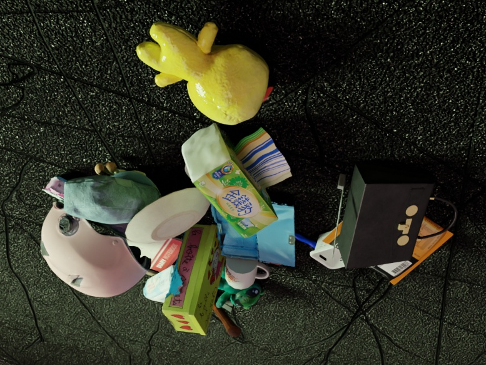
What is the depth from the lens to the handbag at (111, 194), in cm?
109.9
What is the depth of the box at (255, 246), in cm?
120.7
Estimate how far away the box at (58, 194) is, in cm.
124.7
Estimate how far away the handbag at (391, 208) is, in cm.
102.5
